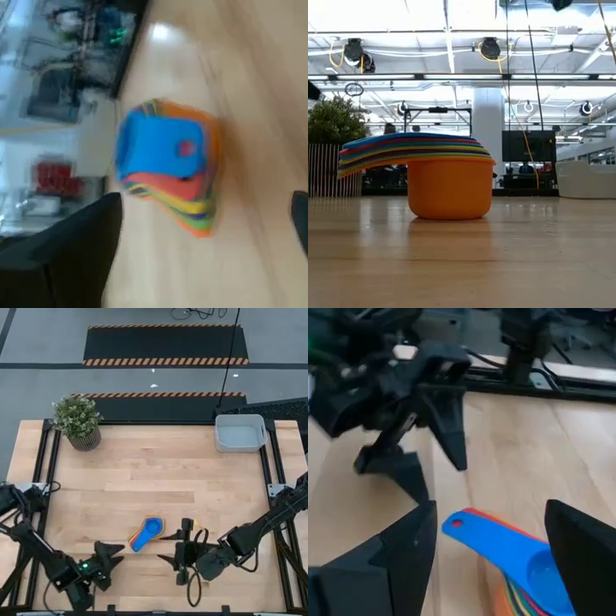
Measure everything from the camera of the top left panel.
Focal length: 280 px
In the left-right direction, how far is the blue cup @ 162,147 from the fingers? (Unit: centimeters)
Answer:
2.5 centimeters left.
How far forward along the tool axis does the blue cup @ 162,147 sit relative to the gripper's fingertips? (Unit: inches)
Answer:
3.0 inches.
